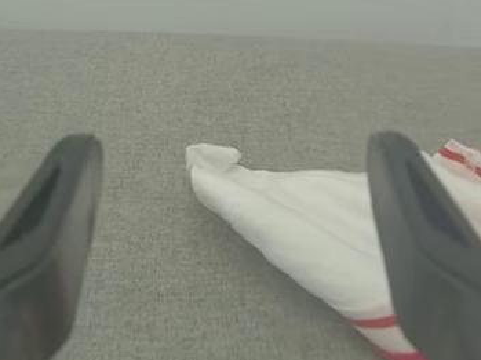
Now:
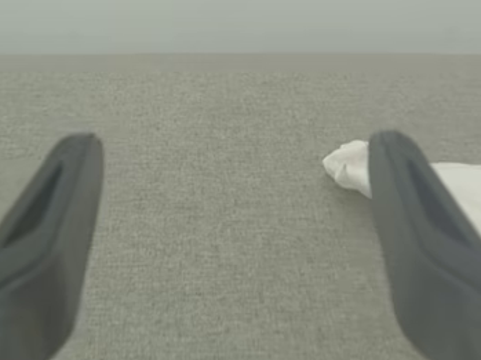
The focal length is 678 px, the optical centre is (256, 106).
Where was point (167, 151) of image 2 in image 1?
[147, 136]
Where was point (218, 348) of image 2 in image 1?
[193, 355]
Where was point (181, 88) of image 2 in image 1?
[165, 70]
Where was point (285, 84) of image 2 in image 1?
[276, 70]
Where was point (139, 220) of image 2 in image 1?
[113, 210]
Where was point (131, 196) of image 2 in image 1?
[105, 184]
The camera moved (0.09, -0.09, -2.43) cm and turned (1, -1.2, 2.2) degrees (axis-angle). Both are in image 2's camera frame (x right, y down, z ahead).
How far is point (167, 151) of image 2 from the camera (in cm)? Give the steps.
Same point in image 1: (147, 136)
Lens distortion: small
With the camera's turn undone = (147, 136) rotated by (-1, 1.2, -2.2) degrees = (163, 152)
Parallax in x = 163 - 167 = -4 px, too small to triangulate
Estimated depth ≈ 35.9 cm
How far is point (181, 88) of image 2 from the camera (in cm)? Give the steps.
Same point in image 1: (165, 70)
Lens distortion: small
With the camera's turn undone = (165, 70) rotated by (-1, 1.2, -2.2) degrees = (178, 85)
Parallax in x = 178 - 181 = -3 px, too small to triangulate
Estimated depth ≈ 42.6 cm
